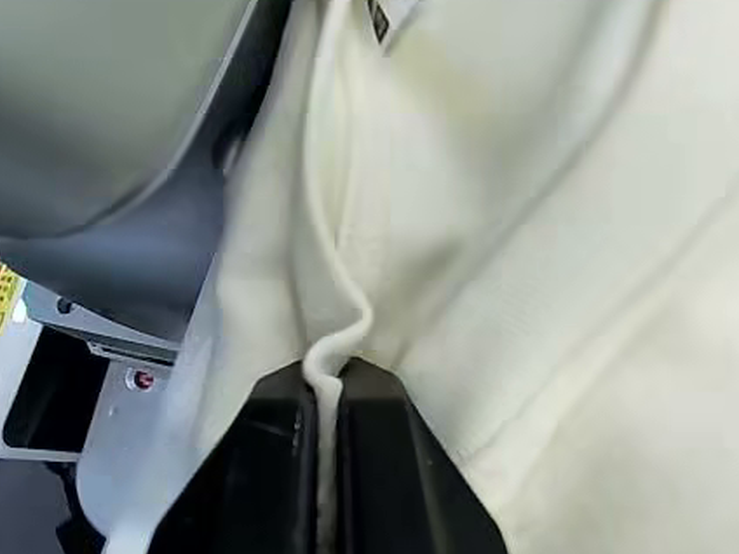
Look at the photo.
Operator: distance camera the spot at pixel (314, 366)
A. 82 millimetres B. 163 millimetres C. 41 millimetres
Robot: A.
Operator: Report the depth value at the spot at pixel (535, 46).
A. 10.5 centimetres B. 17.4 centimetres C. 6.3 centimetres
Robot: A.
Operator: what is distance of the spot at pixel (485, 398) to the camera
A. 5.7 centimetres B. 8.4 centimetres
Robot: B.
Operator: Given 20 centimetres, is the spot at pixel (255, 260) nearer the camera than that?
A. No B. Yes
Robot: B.
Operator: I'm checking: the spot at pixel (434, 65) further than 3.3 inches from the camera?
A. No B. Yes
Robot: B.
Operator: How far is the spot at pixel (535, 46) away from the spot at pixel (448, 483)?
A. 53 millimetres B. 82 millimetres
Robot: B.
